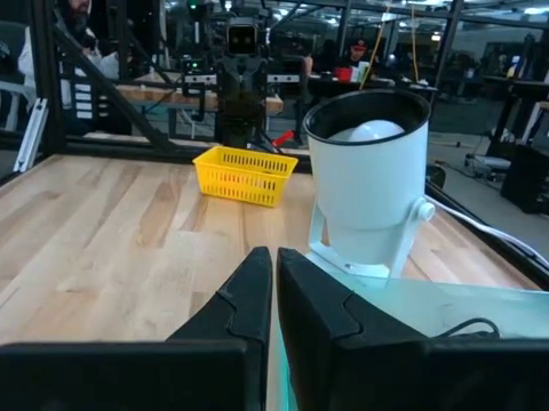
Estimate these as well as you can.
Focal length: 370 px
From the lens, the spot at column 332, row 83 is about 3.742 m away.
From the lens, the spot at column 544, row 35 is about 3.605 m away.
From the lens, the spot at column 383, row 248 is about 0.373 m away.
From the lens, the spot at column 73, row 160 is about 0.671 m away.
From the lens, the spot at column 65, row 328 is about 0.296 m away.
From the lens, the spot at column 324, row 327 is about 0.065 m away.
